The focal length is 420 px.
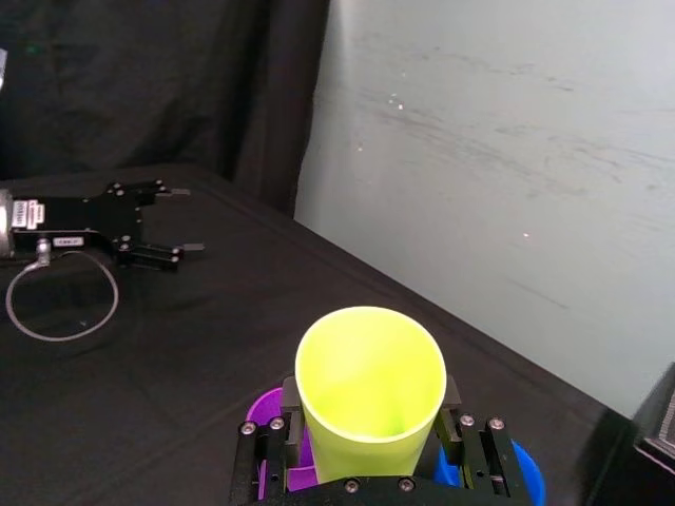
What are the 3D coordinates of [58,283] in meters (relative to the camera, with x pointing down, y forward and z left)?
(0.027, 0.468, 0.322)

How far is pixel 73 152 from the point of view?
744mm

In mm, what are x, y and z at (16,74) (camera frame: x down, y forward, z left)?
(-294, 652, 515)

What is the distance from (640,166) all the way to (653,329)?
240mm

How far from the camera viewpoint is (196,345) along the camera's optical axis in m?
0.422

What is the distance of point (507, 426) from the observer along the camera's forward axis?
39.4cm

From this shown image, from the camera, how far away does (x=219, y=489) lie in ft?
0.986

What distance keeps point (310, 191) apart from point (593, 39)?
0.666 metres

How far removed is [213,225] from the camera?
2.133ft

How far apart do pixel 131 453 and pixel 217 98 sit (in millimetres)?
675

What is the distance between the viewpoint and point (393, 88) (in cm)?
81.8

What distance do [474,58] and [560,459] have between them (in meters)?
0.613

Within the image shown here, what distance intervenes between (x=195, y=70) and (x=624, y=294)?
0.815 meters

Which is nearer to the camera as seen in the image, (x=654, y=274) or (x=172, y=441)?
(x=172, y=441)

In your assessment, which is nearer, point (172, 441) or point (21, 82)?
point (172, 441)

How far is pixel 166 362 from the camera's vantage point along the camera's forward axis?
39.6cm

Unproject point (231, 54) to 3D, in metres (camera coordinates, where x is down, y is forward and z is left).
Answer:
(-0.385, 0.772, 0.206)

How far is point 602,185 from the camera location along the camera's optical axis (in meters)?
0.607

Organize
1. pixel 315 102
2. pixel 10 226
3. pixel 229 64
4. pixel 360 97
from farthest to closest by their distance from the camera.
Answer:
pixel 315 102
pixel 360 97
pixel 229 64
pixel 10 226

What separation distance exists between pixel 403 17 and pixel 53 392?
78.9 cm

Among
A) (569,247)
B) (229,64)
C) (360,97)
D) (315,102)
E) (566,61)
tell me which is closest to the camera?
(566,61)

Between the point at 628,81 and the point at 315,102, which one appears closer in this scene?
the point at 628,81

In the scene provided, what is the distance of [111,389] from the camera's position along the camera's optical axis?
35.9 centimetres
